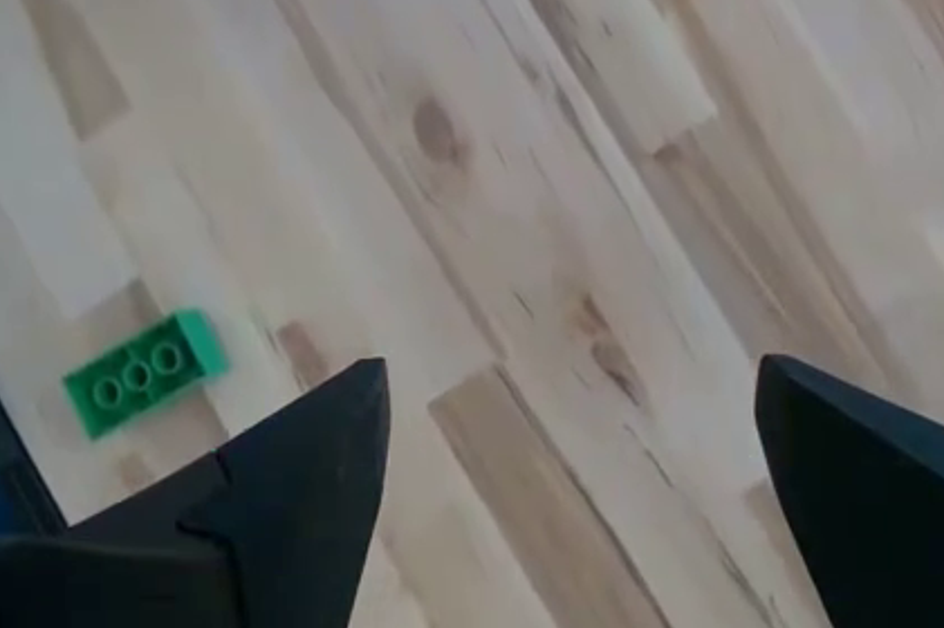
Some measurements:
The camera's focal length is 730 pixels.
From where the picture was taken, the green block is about 31.9 centimetres away.
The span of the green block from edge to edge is 3.1 centimetres.
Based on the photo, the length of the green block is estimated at 7.0 centimetres.
